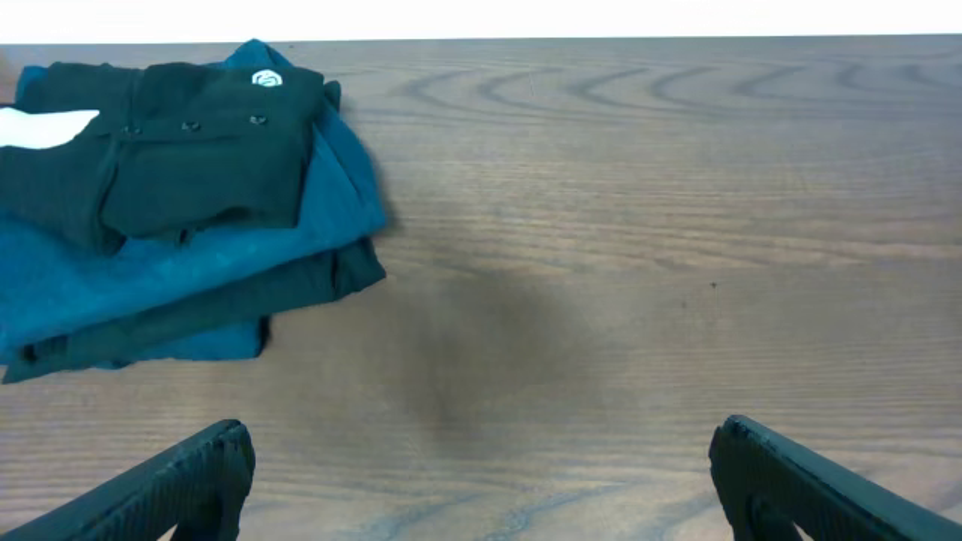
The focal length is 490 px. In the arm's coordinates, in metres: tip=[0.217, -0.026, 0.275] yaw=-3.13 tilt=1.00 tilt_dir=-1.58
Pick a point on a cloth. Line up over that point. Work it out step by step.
Cloth: pixel (71, 290)
Going straight down, the gripper lands at: (466, 531)
Offset right in the picture ≈ -0.270 m
Offset up in the picture ≈ 0.133 m
Picture right, in the arm's axes = (cos(yaw), sin(yaw)) = (cos(-3.13), sin(-3.13)) = (-1.000, -0.012)
Picture up, in the arm's axes = (-sin(yaw), cos(yaw)) = (0.012, -1.000)
Move = offset right × picture right + offset up × picture up = -0.270 × (-1.000, -0.012) + 0.133 × (0.012, -1.000) = (0.272, -0.130) m
Target = tip + move = (0.217, -0.026) + (0.272, -0.130) = (0.489, -0.156) m
Length of the move = √(0.272² + (-0.130)²) = 0.301 m
Lined up before moving (within 0.02 m)? 0.301 ≥ 0.02, so no
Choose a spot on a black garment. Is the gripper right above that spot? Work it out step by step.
Black garment: pixel (185, 163)
Going straight down, the gripper lands at: (466, 531)
Offset right in the picture ≈ -0.202 m
Offset up in the picture ≈ 0.213 m
Picture right, in the arm's axes = (cos(yaw), sin(yaw)) = (cos(-3.13), sin(-3.13)) = (-1.000, -0.012)
Picture up, in the arm's axes = (-sin(yaw), cos(yaw)) = (0.012, -1.000)
Move = offset right × picture right + offset up × picture up = -0.202 × (-1.000, -0.012) + 0.213 × (0.012, -1.000) = (0.205, -0.211) m
Target = tip + move = (0.217, -0.026) + (0.205, -0.211) = (0.422, -0.237) m
Length of the move = √(0.205² + (-0.211)²) = 0.294 m
Lined up (within 0.02 m)? 0.294 ≥ 0.02, so no
